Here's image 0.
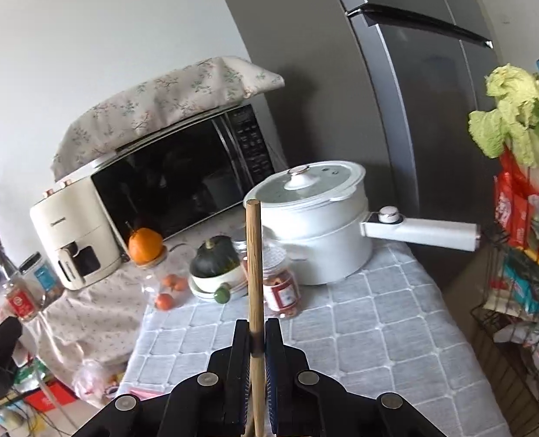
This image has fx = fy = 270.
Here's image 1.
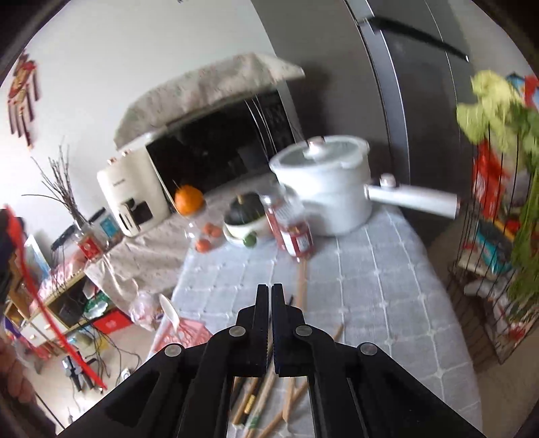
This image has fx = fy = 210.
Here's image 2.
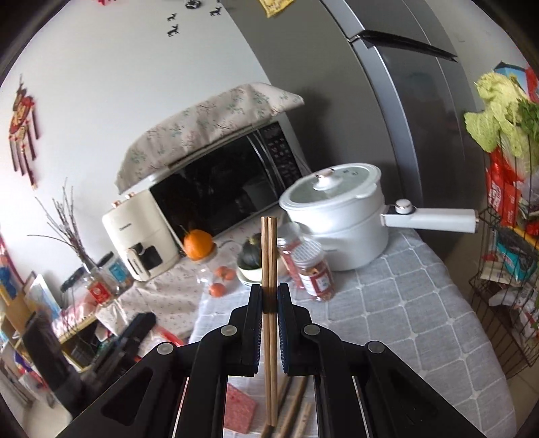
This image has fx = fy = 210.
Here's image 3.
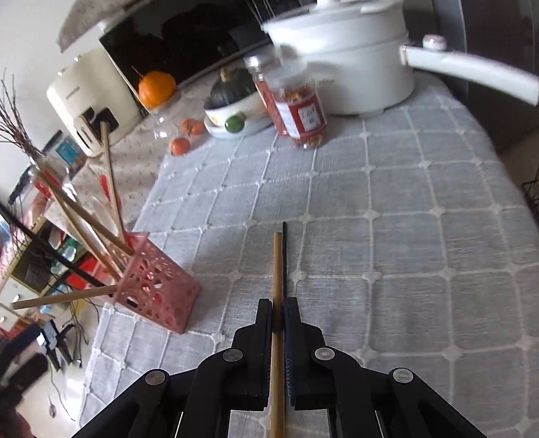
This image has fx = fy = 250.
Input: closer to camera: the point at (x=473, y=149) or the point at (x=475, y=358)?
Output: That's the point at (x=475, y=358).
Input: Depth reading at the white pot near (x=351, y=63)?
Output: 27.7 cm.
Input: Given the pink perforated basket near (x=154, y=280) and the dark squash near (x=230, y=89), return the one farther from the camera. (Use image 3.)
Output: the dark squash
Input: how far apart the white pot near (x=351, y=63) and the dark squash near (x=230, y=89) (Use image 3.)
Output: Best guess: 21.4 cm.
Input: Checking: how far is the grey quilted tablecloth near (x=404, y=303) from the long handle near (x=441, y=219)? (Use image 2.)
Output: Estimated: 16.5 cm.
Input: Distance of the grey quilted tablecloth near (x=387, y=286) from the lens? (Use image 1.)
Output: Close to 31.5 cm.
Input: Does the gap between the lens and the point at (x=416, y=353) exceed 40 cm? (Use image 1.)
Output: No
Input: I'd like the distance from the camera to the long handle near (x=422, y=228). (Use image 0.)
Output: I'd estimate 37.4 cm.
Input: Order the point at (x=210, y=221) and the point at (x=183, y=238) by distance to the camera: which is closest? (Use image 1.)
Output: Pretty sure it's the point at (x=210, y=221).
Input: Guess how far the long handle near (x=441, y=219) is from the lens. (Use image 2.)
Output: Roughly 28.0 cm from the viewpoint.
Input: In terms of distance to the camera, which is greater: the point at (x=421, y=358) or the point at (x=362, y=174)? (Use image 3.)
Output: The point at (x=362, y=174), it's more distant.
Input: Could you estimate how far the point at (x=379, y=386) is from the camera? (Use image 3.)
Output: I'd estimate 6.1 cm.
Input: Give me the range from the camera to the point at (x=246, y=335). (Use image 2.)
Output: Somewhere near 7.8 cm.
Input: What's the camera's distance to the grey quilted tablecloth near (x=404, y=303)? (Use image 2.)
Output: Close to 29.6 cm.
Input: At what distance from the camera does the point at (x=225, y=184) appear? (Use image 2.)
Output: Roughly 58.4 cm.
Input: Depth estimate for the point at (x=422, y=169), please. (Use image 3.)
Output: The depth is 24.8 cm.
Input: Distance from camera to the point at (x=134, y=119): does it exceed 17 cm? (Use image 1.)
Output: Yes
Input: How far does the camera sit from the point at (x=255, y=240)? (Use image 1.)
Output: Estimated at 45.7 cm.
